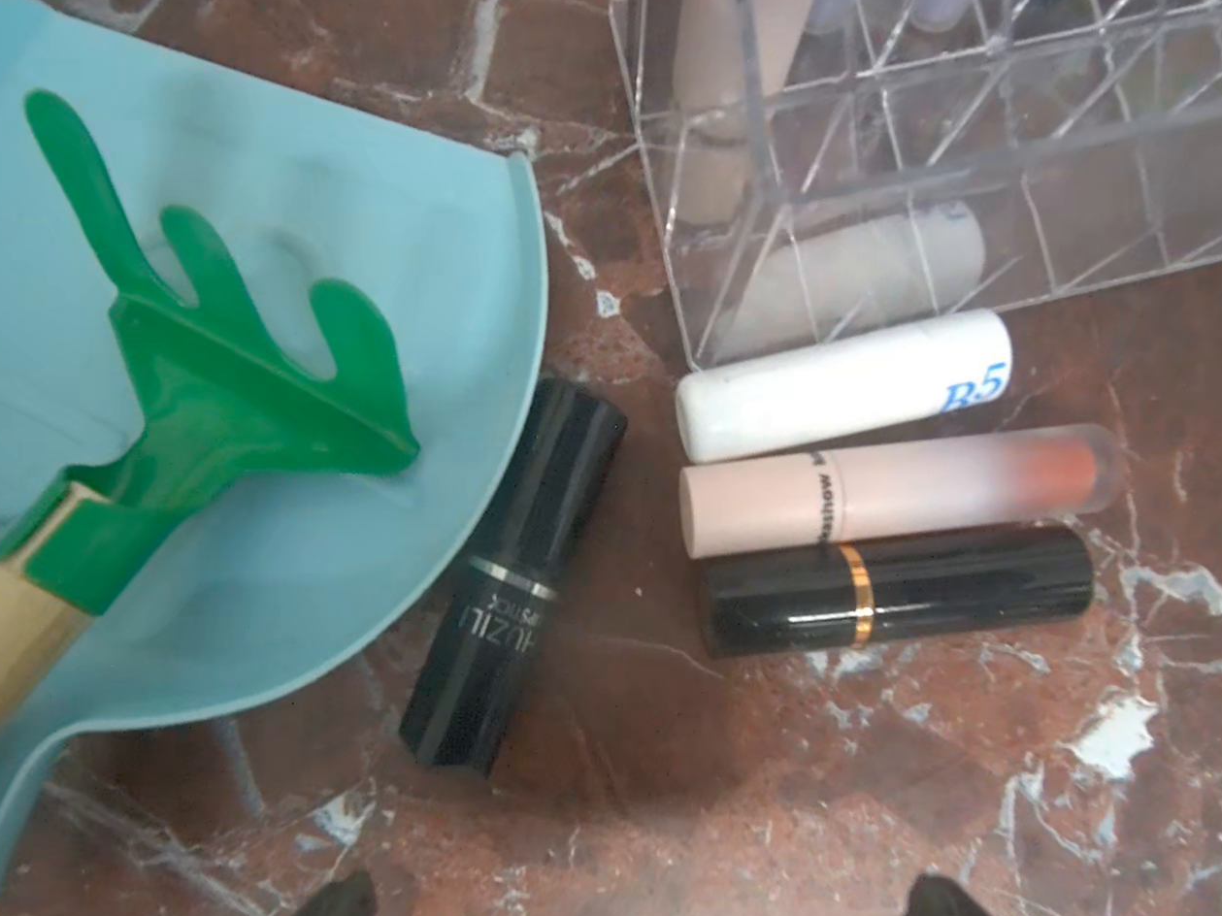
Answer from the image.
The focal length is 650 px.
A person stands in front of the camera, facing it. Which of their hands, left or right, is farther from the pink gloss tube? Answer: Right
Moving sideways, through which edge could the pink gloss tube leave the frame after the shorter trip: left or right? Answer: Right
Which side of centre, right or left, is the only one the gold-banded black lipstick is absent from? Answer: Left
